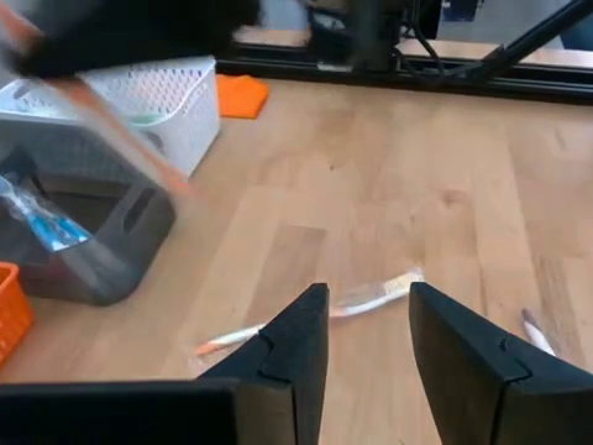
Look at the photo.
For the shortest reach from an image edge to the wrapped toothbrush at (x=394, y=289), should the arm enter from the right or left edge?
Right
If a tag for the gripper must sit beside it facing the wrapped toothbrush at (x=394, y=289), should it go on the gripper's left or right side?
Right
